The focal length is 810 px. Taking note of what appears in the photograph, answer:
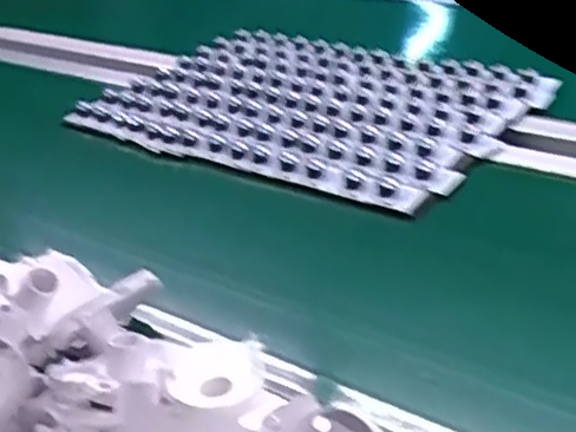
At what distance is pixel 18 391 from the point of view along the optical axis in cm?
51.9

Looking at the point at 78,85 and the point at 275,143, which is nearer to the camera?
the point at 275,143

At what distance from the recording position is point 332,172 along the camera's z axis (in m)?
0.79

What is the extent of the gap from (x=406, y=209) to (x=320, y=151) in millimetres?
134

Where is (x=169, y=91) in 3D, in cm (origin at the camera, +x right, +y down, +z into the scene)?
(-14.6, -15.3, 98.8)

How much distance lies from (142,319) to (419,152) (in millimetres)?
333

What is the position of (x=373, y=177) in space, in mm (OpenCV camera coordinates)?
(81, -37, 773)

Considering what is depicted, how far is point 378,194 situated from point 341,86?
0.771 ft

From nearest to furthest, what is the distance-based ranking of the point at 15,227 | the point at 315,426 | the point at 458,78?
1. the point at 315,426
2. the point at 458,78
3. the point at 15,227

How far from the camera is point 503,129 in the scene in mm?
845

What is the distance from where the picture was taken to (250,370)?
53.3 centimetres

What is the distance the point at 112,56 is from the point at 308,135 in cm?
102.2

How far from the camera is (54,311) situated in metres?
0.59

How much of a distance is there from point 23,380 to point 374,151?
428mm

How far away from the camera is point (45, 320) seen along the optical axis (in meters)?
0.59

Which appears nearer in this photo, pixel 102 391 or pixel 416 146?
pixel 102 391

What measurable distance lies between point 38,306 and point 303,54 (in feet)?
1.91

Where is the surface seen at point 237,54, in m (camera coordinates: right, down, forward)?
(-0.066, -0.212, 1.060)

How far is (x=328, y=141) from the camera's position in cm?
84.5

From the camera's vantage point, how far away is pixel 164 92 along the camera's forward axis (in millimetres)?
984

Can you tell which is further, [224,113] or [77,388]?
[224,113]

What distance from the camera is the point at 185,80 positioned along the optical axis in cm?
101.4

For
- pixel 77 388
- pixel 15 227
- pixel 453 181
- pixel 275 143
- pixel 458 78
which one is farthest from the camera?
pixel 15 227
